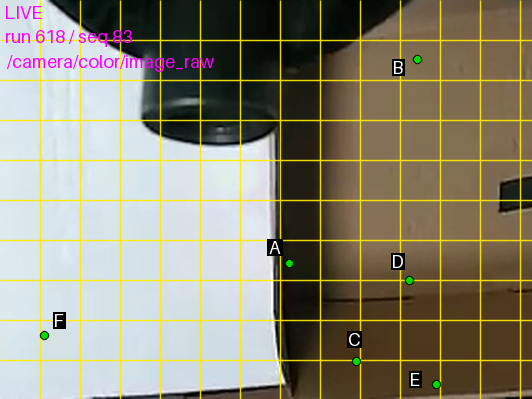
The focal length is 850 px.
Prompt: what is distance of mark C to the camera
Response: 40.2cm

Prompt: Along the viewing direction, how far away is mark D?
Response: 43.2cm

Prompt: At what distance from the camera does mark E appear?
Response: 39.2cm

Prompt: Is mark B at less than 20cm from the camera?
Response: no

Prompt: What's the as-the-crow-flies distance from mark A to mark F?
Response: 13.3cm

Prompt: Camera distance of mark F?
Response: 43.7cm

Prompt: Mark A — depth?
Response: 42.0cm

